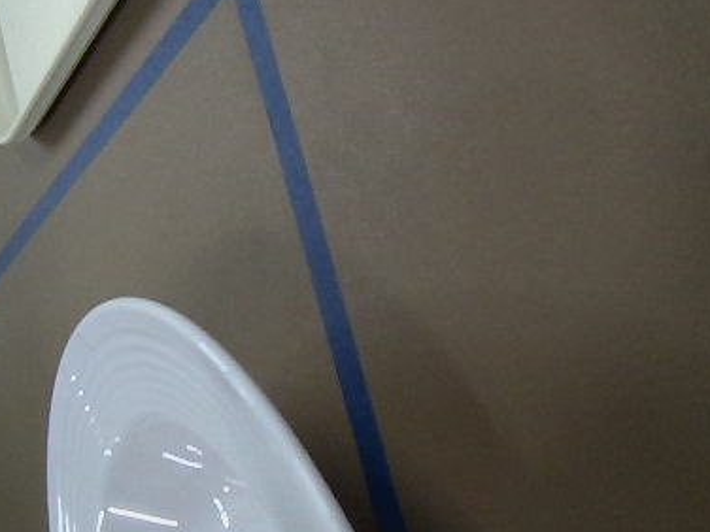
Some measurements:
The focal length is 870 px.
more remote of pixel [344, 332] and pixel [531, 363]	pixel [344, 332]
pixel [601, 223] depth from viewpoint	158 mm
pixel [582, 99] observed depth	159 mm
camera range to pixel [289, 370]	238 mm
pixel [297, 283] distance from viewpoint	233 mm
